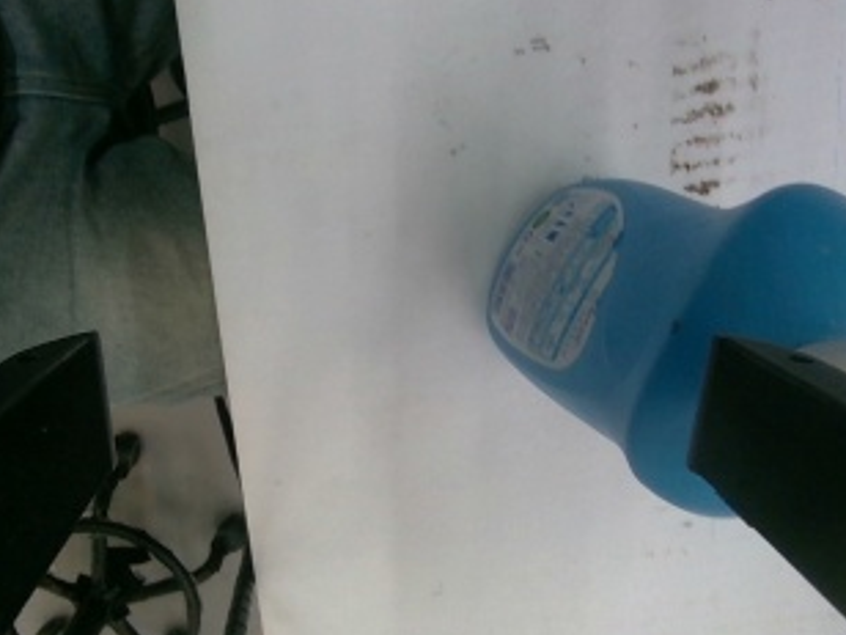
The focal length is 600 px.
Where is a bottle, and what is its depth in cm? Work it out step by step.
Position in the image: (641, 306)
Edge pixels: (585, 418), (816, 187)
Size in pixels = sqrt((816 - 585)^2 + (418 - 187)^2) = 327 px
Real size: about 8.1 cm
Distance from the camera = focal length * real size / size in pixels = 600 * 8.1 / 327 = 14.9 cm
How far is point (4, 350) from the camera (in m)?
0.373
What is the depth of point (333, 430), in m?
0.309
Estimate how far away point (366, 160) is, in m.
0.280
